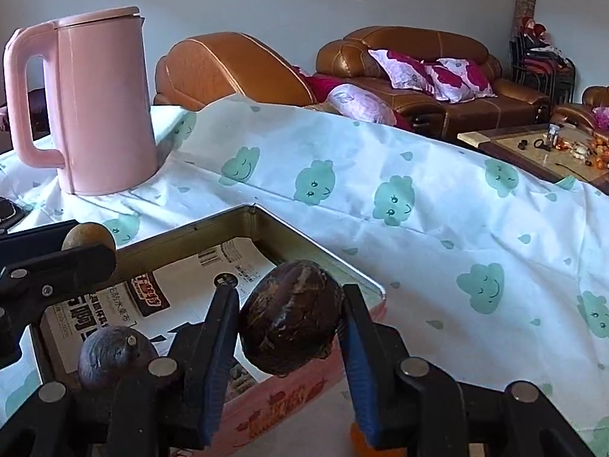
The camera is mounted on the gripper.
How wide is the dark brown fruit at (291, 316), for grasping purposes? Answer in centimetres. I'd estimate 3.0 cm.
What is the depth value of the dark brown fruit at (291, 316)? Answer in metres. 0.103 m or so.
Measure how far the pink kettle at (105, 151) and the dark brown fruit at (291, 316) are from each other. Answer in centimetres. About 37.0 cm apart.
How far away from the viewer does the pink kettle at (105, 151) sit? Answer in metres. It's roughly 0.395 m from the lens.
